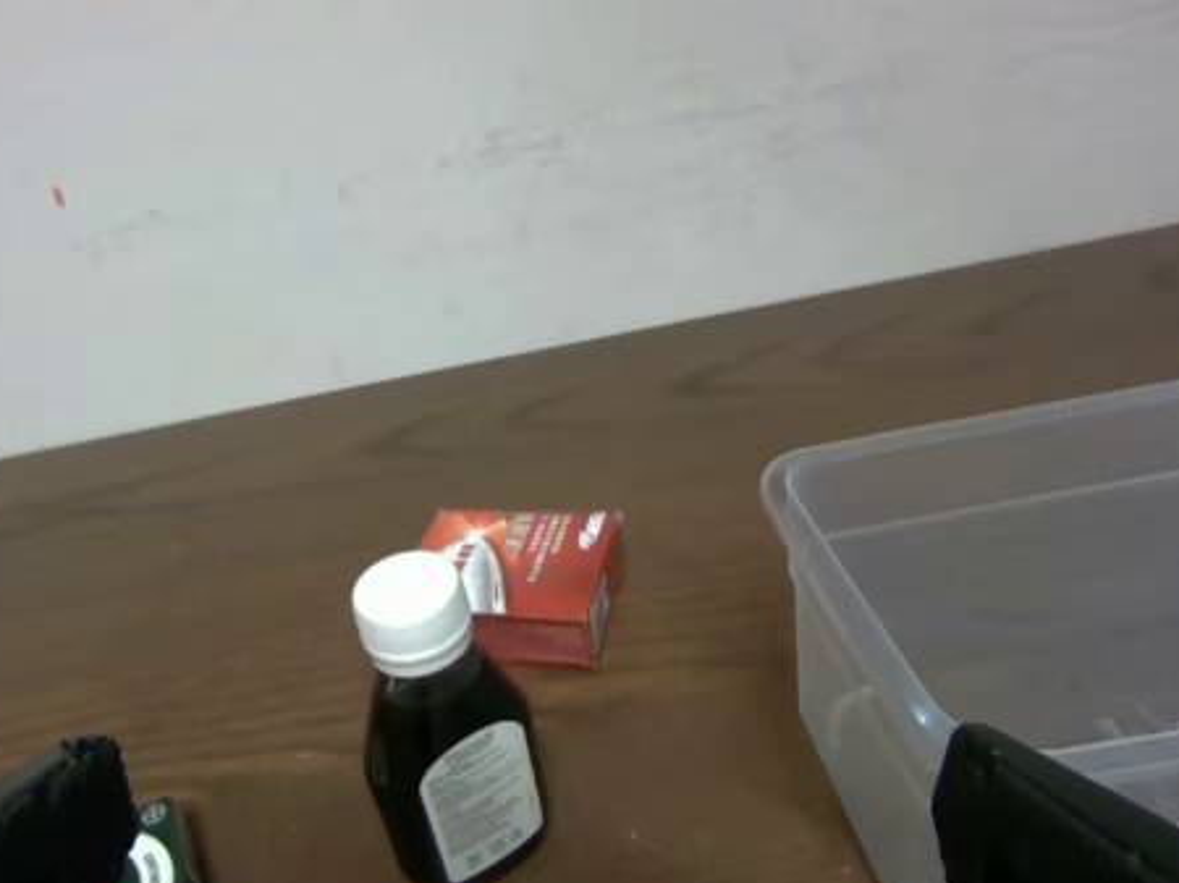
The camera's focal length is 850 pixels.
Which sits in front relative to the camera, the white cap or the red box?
The white cap.
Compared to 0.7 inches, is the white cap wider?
Yes.
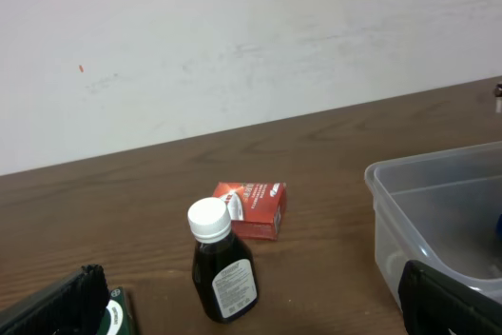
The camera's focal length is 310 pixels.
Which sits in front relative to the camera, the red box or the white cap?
The white cap.
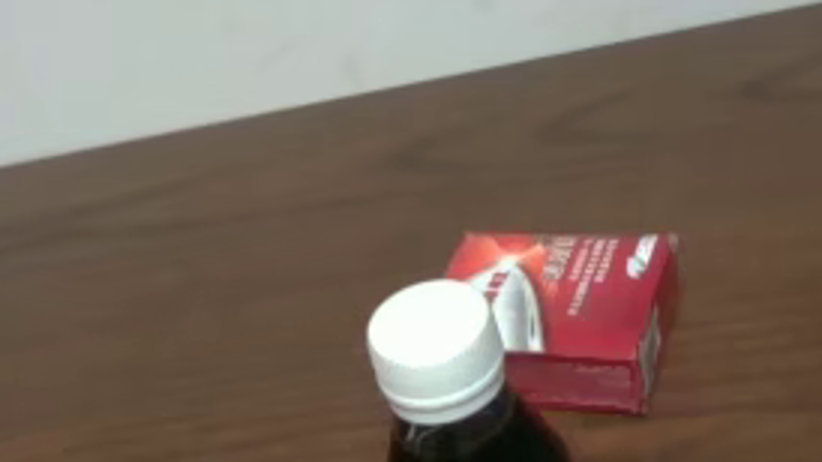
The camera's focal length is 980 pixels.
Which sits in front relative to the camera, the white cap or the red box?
The white cap.
